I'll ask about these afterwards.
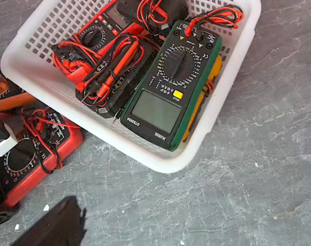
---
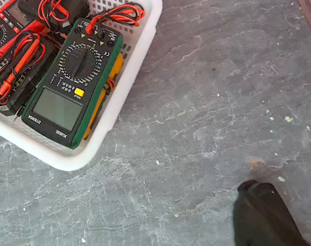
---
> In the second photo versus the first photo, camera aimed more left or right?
right
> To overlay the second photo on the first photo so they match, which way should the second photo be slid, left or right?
right
